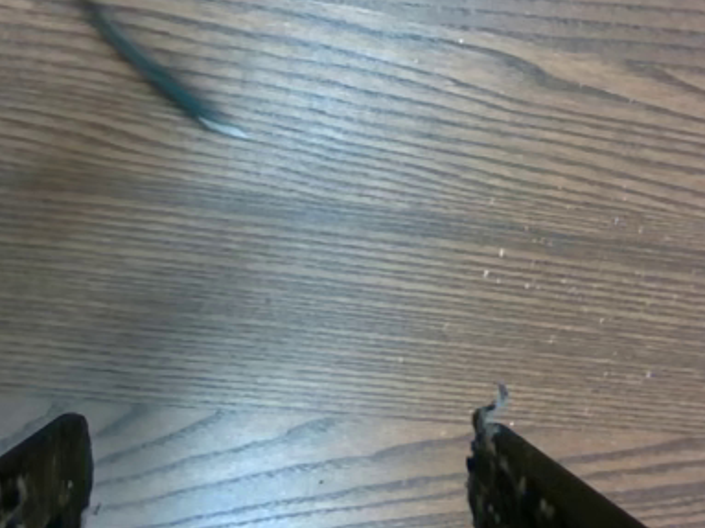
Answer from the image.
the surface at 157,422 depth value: 23.7 centimetres
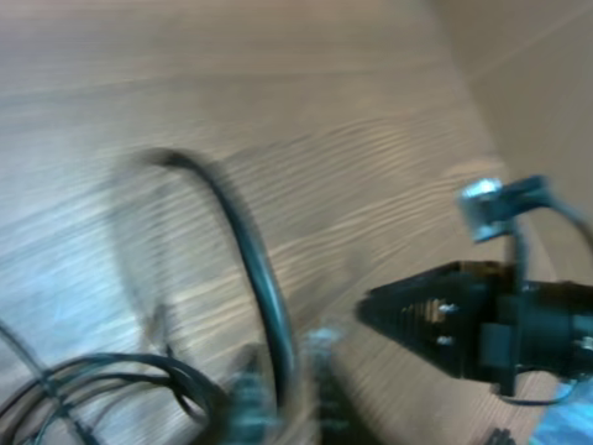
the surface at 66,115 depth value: 35.6 centimetres
